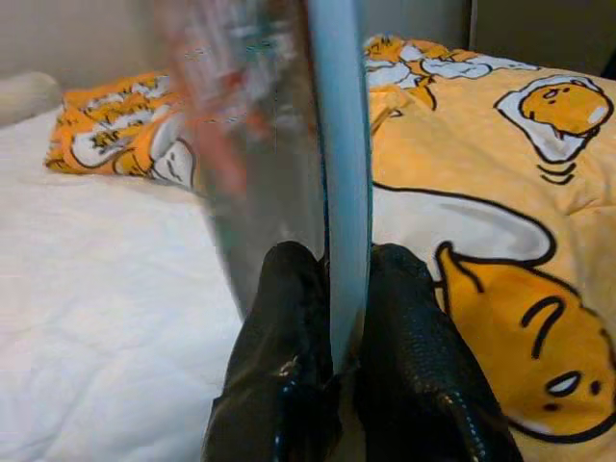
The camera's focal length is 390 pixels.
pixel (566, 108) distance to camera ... 53.0 centimeters
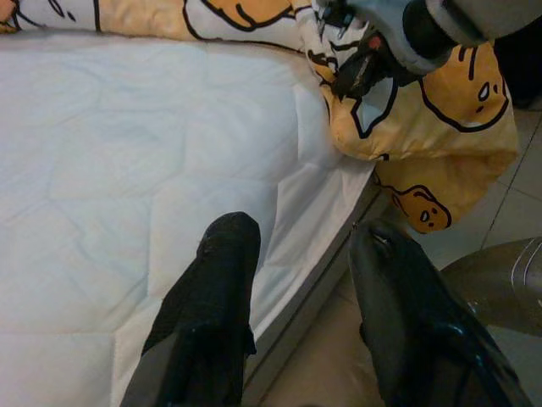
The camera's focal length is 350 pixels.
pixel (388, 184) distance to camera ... 52.0 centimeters
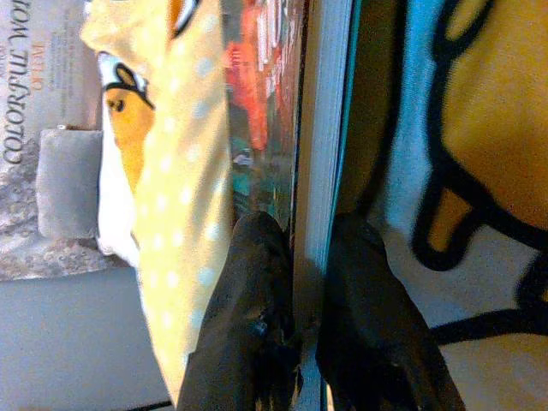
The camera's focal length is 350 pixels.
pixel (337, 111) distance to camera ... 6.7 centimeters
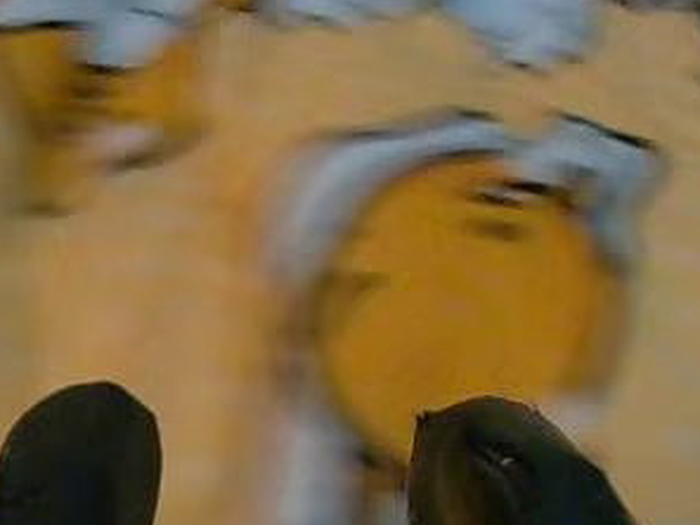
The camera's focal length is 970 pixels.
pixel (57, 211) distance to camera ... 35.5 centimeters
